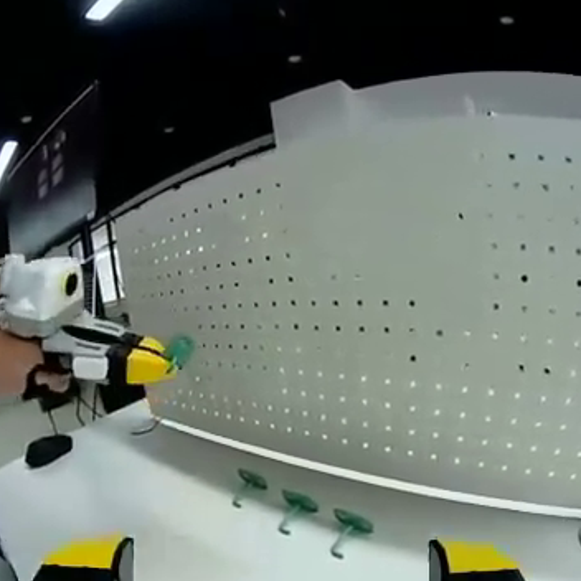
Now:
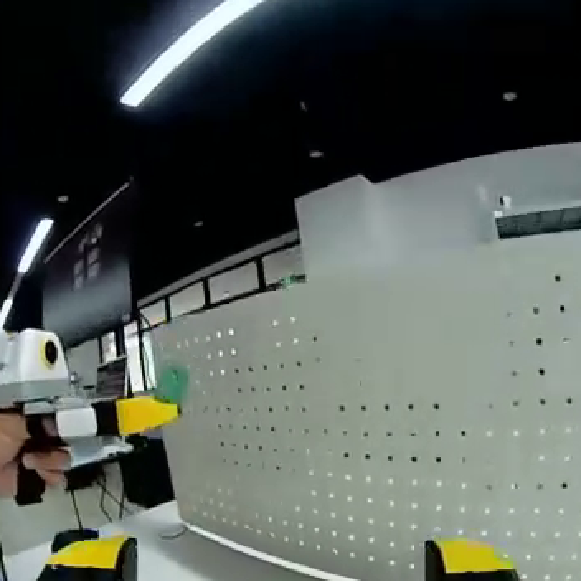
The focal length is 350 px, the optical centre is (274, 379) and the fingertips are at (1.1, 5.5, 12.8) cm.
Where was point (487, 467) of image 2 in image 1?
[464, 367]
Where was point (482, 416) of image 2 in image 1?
[460, 315]
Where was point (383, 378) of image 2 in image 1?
[357, 273]
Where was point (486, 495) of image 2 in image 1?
[463, 398]
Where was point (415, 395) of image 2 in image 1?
[390, 291]
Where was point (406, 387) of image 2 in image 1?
[380, 279]
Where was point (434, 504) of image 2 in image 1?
[408, 404]
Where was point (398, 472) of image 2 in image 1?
[371, 371]
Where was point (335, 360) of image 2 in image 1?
[307, 254]
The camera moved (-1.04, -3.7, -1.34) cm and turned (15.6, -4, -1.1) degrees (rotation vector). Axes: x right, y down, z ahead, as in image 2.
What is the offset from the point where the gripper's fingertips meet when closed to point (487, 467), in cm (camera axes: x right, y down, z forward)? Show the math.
Same point in image 1: (464, 367)
Lens distortion: too large to triangulate
Depth ~ 27.4 cm
Right of the camera ~ 19.8 cm
Down from the camera ~ 8.2 cm
Offset = (right, down, depth) - fingertips = (19.8, 8.2, 27.4) - (1.1, 5.5, 12.8) = (18.7, 2.7, 14.6) cm
Between the fingers? no
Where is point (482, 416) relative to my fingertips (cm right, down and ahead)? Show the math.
Same point in image 1: (460, 315)
Lens distortion: too large to triangulate
Depth ~ 27.5 cm
Right of the camera ~ 18.8 cm
Down from the camera ~ 3.4 cm
Offset = (right, down, depth) - fingertips = (18.8, 3.4, 27.5) - (1.1, 5.5, 12.8) = (17.7, -2.1, 14.7) cm
Between the fingers? no
